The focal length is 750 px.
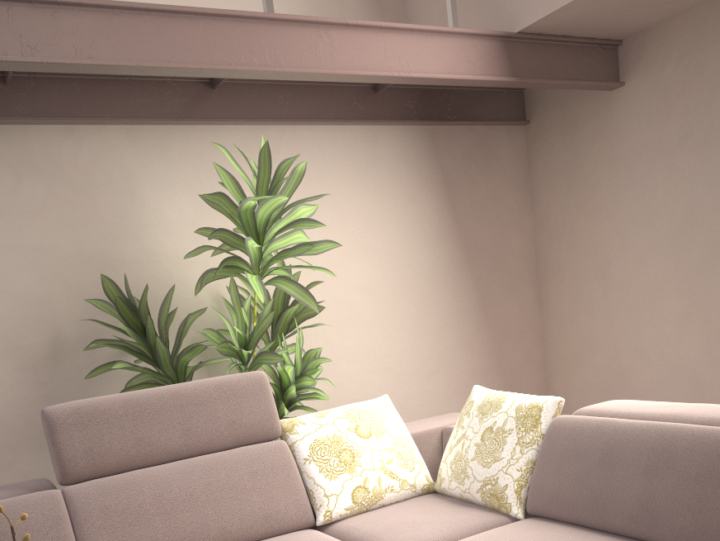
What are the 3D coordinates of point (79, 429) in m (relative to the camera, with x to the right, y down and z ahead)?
(-0.91, 0.50, 2.39)

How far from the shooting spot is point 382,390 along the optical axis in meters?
4.03

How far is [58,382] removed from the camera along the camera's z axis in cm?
324

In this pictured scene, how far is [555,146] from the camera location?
4.47 metres

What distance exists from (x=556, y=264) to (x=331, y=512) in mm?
2483

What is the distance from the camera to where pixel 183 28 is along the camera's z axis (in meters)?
2.97

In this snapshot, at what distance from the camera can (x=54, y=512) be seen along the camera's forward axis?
2228 millimetres

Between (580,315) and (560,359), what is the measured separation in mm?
314

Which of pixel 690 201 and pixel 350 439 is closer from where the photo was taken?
pixel 350 439

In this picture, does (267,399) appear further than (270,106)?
No

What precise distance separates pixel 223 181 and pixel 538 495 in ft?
5.49

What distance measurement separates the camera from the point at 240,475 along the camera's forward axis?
252 centimetres

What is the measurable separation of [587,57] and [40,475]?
3.22m

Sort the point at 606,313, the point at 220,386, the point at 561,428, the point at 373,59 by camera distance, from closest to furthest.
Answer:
the point at 561,428, the point at 220,386, the point at 373,59, the point at 606,313

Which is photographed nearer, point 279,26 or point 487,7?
point 279,26

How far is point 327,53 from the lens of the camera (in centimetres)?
325

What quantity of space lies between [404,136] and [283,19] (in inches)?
49.3

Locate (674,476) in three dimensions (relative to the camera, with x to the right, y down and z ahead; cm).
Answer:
(85, 54, 193)

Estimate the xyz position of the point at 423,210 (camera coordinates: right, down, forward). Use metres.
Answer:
(0.35, -0.31, 4.27)

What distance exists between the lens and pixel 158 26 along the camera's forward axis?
2921 mm

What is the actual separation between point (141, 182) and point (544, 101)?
2.31 m

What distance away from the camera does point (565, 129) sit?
4405mm

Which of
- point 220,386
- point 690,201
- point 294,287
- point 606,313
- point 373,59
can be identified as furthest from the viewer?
point 606,313
